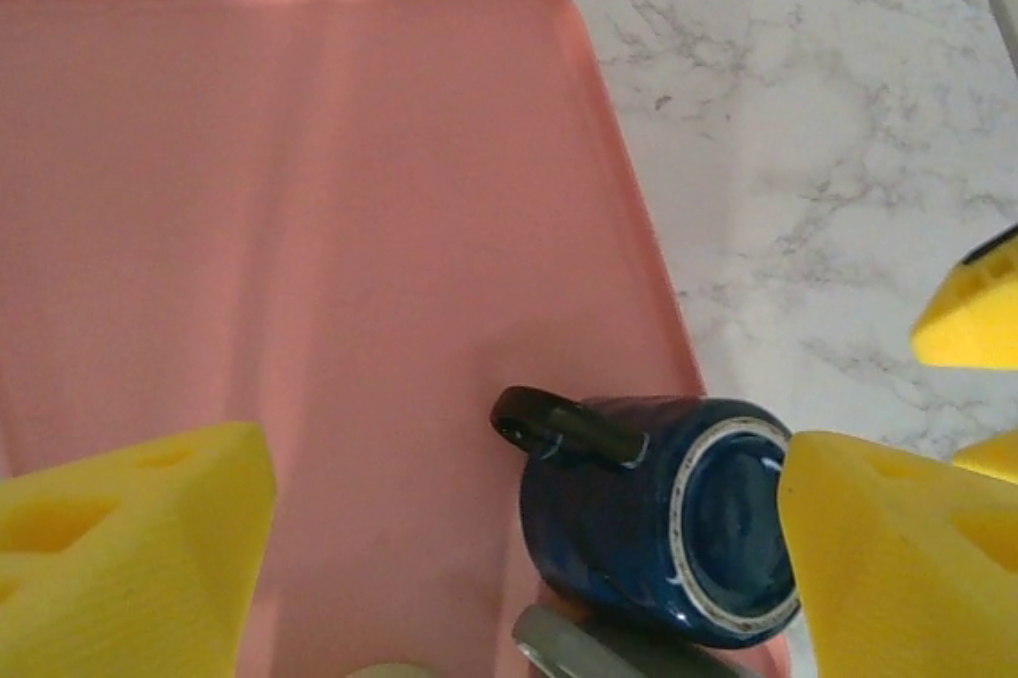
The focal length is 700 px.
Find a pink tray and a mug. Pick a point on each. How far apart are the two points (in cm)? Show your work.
Pink tray: pixel (322, 204), depth ≈ 27.8 cm
Mug: pixel (650, 494), depth ≈ 22.9 cm
Difference in the image plane ≈ 15.6 cm
Depth difference = 27.8 - 22.9 = 4.9 cm
Distance = √(difference in the image plane² + depth difference²) = √(15.6² + 4.9²) = 16.4 cm
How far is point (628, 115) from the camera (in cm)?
37.1
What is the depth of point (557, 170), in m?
0.337
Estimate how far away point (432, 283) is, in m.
0.293
